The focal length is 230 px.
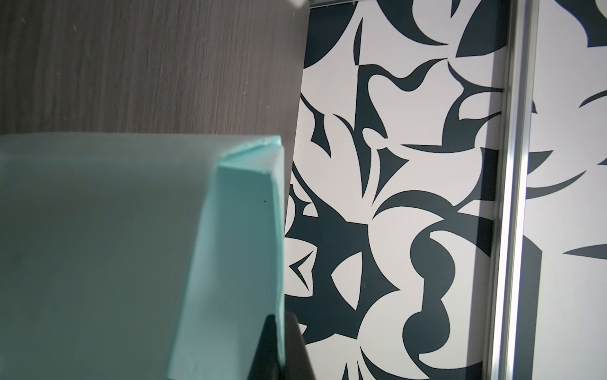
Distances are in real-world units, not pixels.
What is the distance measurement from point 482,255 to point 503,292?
0.063m

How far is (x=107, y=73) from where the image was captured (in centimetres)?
13.6

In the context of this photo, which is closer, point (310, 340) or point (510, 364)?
point (510, 364)

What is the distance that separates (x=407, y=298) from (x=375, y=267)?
78 mm

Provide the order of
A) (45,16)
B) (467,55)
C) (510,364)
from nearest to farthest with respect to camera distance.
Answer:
1. (45,16)
2. (510,364)
3. (467,55)

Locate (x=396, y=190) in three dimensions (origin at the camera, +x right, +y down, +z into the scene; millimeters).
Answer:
(192, 1, 512)

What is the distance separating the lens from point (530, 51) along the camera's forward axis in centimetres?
44.5

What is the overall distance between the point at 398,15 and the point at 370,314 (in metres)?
0.610

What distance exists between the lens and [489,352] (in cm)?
42.9

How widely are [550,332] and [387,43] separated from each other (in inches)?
23.05

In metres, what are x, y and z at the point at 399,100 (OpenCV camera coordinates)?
(0.202, -0.179, 0.523)

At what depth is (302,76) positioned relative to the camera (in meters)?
0.573

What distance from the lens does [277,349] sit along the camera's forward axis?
71 millimetres

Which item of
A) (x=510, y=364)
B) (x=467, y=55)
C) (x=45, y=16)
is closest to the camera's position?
(x=45, y=16)

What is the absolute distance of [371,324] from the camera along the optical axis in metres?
0.503

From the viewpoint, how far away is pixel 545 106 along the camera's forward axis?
18.07 inches

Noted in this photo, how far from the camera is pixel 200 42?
213 millimetres

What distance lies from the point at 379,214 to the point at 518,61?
1.120 ft

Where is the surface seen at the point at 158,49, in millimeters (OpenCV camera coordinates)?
(-112, -102, 171)

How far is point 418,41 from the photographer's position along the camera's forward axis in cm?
52.2

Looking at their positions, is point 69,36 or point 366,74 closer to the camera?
point 69,36

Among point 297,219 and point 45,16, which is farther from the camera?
point 297,219

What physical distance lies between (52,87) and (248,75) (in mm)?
220
